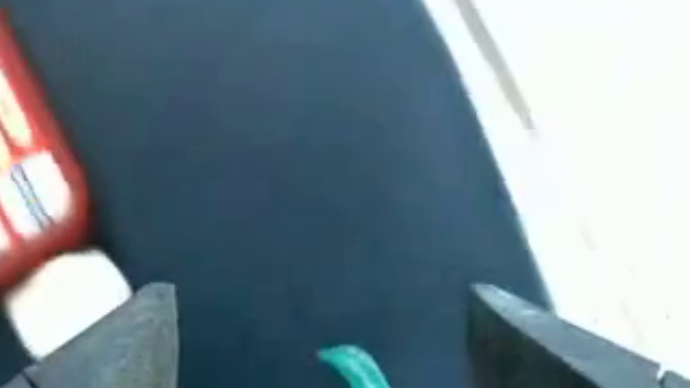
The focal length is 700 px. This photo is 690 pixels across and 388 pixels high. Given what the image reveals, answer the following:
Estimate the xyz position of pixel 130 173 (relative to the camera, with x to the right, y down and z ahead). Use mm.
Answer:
(-88, -8, 281)

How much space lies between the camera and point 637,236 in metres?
1.898

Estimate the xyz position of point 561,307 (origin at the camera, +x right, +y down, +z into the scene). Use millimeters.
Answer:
(54, 29, 187)

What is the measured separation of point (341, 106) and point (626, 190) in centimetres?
186.1

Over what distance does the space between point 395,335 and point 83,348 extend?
5.84 inches

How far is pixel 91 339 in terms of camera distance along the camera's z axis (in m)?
0.082

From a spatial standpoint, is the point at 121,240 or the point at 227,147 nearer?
the point at 227,147

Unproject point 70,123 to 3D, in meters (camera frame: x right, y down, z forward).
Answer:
(-0.120, -0.031, 0.295)

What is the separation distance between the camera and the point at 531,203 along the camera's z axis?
193 millimetres

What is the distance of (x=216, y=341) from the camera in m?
0.277

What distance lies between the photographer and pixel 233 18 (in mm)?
224

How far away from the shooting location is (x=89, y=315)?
11.14 inches

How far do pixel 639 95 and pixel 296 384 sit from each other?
6.582ft

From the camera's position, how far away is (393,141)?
0.646ft

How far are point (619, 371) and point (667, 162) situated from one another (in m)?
2.139

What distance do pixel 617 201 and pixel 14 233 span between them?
1817 millimetres

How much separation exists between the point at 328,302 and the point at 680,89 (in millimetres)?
2180

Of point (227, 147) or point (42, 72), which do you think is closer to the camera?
point (227, 147)

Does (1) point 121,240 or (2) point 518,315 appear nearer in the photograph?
(2) point 518,315

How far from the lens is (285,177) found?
227mm

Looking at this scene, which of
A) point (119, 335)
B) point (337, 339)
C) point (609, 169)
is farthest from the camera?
point (609, 169)

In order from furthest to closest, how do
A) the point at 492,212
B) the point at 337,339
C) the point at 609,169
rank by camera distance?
the point at 609,169, the point at 337,339, the point at 492,212

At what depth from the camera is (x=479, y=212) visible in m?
0.192
